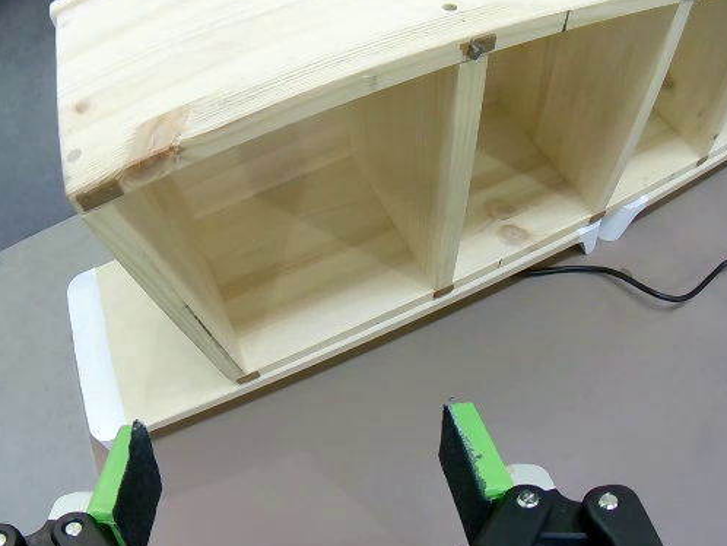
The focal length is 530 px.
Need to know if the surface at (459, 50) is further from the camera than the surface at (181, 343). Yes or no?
no
